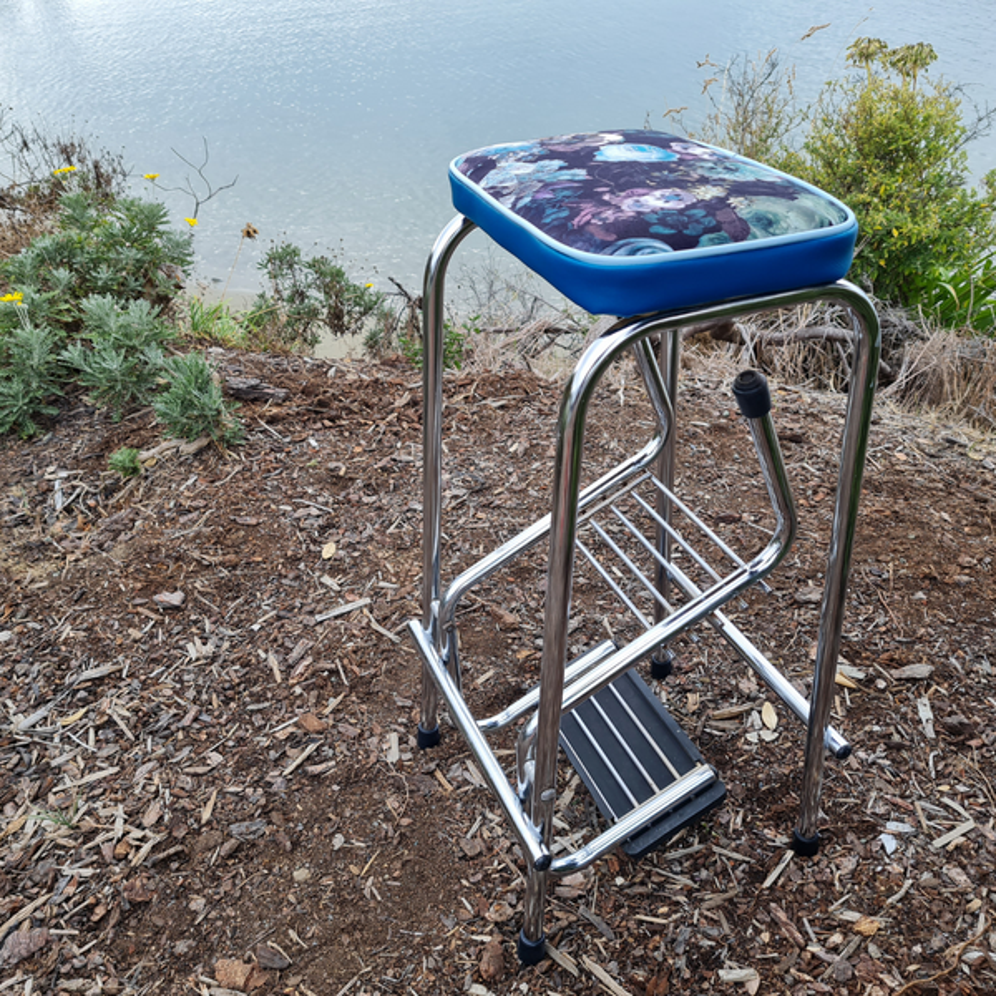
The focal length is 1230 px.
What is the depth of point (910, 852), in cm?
144.3
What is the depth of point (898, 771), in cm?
154.6
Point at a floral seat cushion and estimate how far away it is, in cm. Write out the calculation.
Position in the image: (653, 221)
Endpoints: (454, 191), (852, 248)
Apparent span = √((852 − 454)² + (248 − 191)²) = 402 px
Physical span ≈ 34.8 cm
Distance = focal length × physical span ÷ apparent span = 1230 × 34.8 ÷ 402 = 106.5 cm
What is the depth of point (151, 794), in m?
1.552
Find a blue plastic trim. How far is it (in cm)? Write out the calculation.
Position in the image: (663, 268)
Endpoints: (454, 205), (842, 274)
Apparent span = √((842 − 454)² + (274 − 205)²) = 394 px
Physical span ≈ 32.7 cm
Distance = focal length × physical span ÷ apparent span = 1230 × 32.7 ÷ 394 = 102.1 cm
